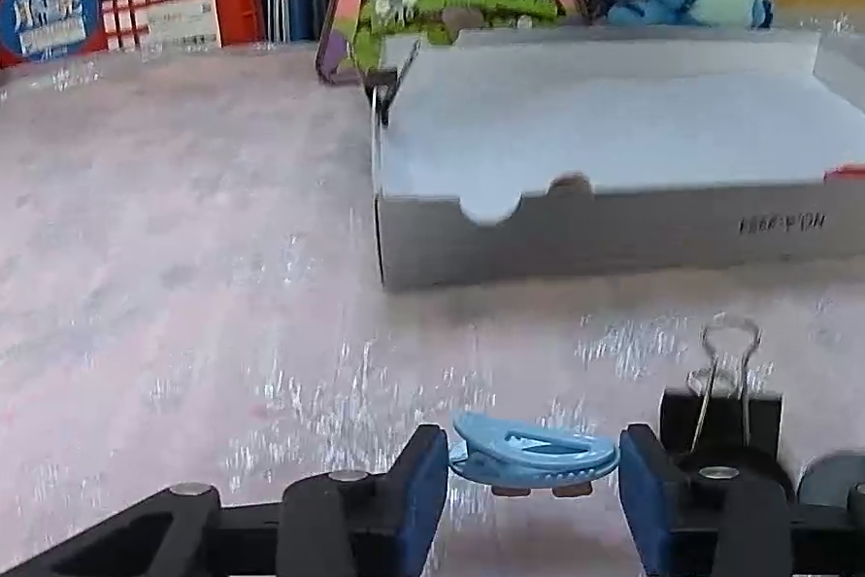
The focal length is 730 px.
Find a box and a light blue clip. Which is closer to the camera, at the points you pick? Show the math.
Box: pixel (561, 149), depth ≈ 35.0 cm
Light blue clip: pixel (507, 456), depth ≈ 14.7 cm
Comparison: 14.7 < 35.0
Closer: light blue clip
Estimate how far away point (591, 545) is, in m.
0.166
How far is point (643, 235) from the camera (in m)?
0.254
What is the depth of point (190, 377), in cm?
20.8
